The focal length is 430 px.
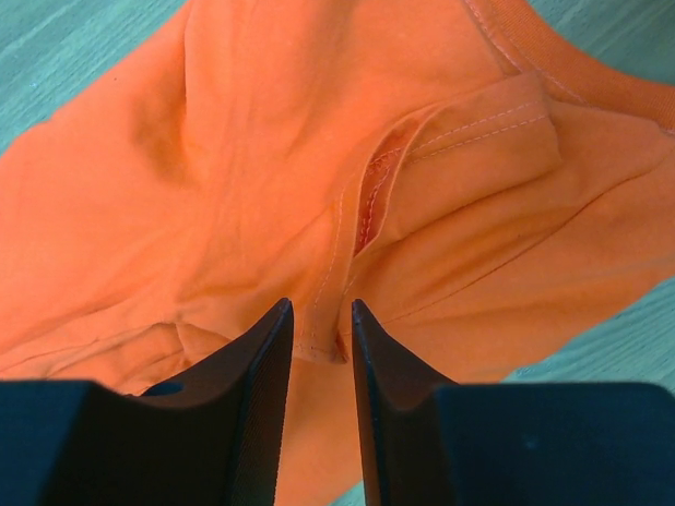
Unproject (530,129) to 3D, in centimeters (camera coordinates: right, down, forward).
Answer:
(7.6, -4.9, 16.8)

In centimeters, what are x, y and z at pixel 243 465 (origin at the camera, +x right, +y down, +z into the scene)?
(-1.7, 3.7, 7.4)

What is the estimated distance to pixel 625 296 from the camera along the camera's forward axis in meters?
0.184

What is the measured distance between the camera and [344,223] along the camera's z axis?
0.554ft

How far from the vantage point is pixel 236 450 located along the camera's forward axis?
0.230ft

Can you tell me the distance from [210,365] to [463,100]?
140mm

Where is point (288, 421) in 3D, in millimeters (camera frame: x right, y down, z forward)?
(-21, 74, 188)

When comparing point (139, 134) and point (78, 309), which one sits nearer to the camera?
point (139, 134)

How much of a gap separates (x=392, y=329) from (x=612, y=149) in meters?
0.112

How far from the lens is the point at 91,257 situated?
0.615ft

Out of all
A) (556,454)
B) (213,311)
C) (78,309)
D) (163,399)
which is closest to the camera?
(556,454)

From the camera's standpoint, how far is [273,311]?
0.130 metres

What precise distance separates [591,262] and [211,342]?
0.163 meters

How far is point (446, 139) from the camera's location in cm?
17.4

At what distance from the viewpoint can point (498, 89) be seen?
0.550 ft

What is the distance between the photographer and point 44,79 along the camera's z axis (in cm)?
19.3

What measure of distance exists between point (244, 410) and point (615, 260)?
16.9 centimetres

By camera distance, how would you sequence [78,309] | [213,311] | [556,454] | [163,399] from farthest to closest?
[78,309] → [213,311] → [163,399] → [556,454]

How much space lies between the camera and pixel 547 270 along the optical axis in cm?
17.9

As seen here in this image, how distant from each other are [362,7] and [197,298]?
133 millimetres

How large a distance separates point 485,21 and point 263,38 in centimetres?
9.4

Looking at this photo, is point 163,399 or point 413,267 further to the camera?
point 413,267
